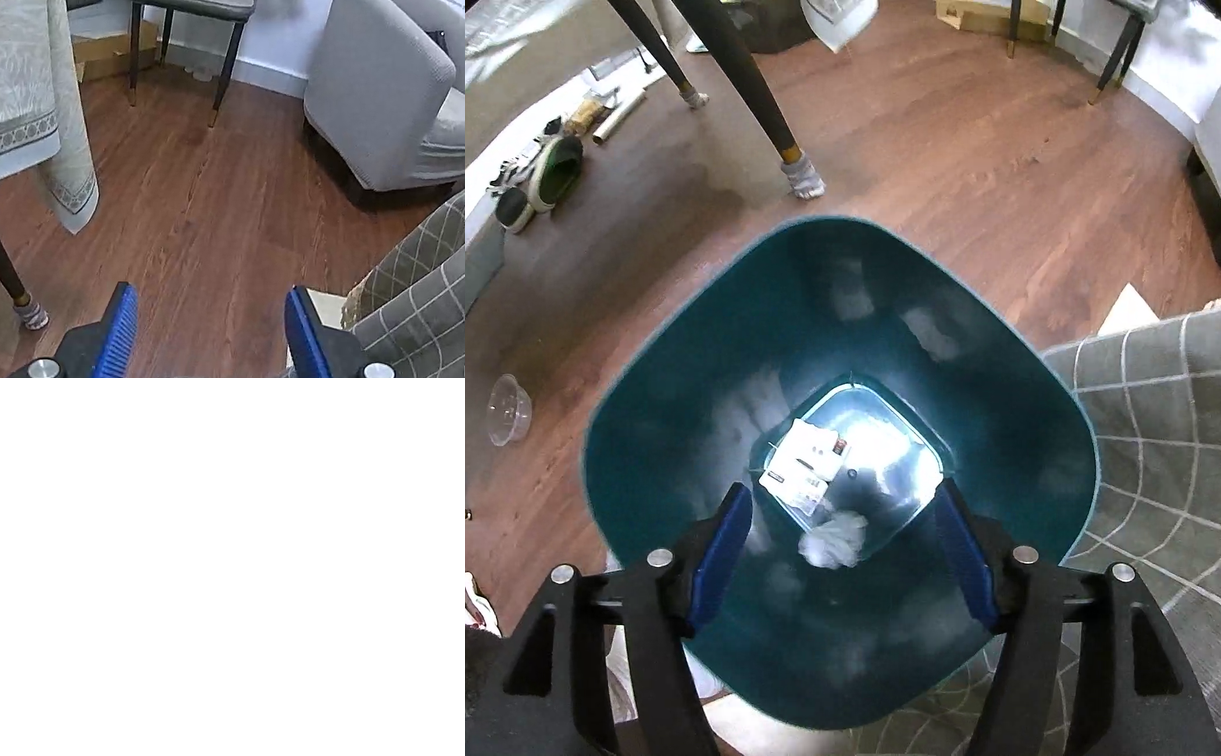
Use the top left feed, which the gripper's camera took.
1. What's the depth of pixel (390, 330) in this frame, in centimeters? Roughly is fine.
Roughly 37 cm
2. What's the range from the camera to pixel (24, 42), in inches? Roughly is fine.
Roughly 13 in
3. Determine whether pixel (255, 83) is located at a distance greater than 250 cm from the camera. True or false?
False
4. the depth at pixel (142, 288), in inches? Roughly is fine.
Roughly 33 in
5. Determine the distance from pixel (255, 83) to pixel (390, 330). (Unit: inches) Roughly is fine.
Roughly 62 in
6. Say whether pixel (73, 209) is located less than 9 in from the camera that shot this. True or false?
False
